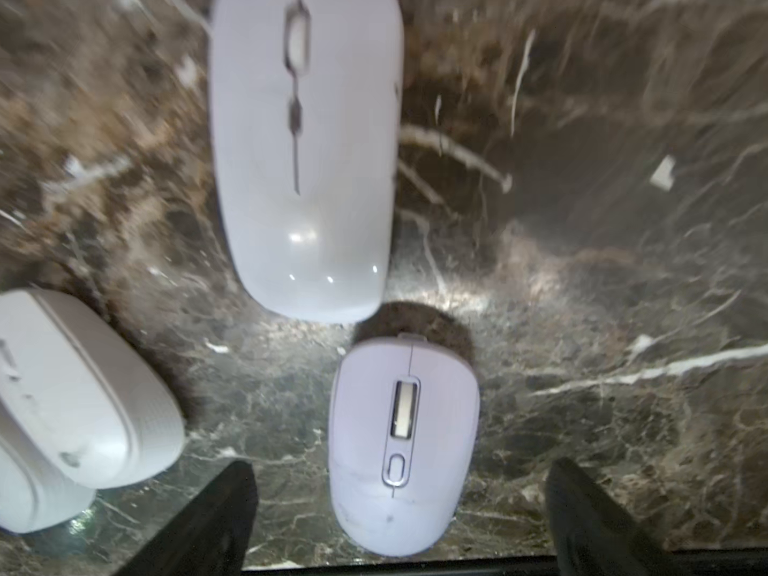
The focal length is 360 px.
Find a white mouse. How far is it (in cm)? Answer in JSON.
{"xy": [305, 13], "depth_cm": 9.6}
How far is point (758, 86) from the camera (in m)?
0.111
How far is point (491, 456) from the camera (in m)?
0.173
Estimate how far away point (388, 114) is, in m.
0.104
